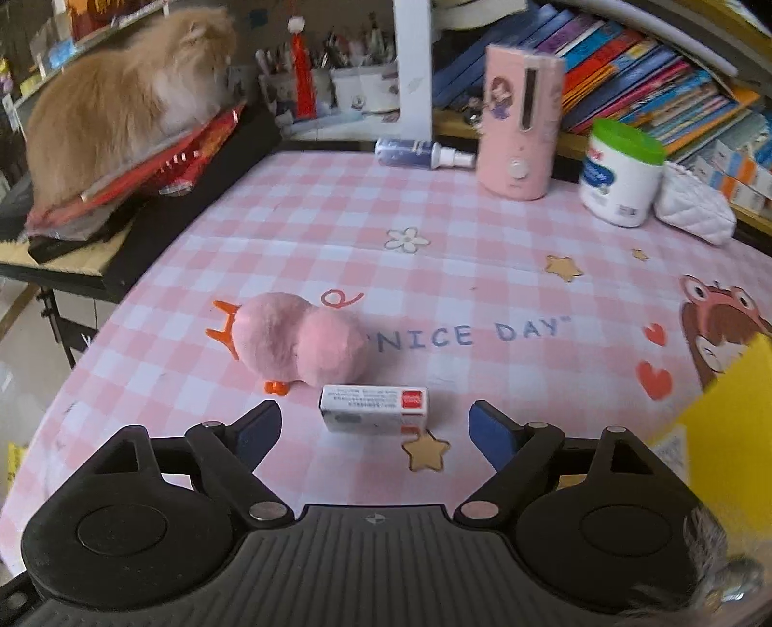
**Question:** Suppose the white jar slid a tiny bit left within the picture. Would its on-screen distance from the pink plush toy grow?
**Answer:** no

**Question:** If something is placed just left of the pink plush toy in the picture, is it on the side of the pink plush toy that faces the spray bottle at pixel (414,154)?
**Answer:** no

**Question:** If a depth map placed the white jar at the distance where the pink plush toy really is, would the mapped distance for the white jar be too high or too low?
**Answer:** too low

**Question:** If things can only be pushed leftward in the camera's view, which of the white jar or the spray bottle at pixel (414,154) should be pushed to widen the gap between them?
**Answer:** the spray bottle

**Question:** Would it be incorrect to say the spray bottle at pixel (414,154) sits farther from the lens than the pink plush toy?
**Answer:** no

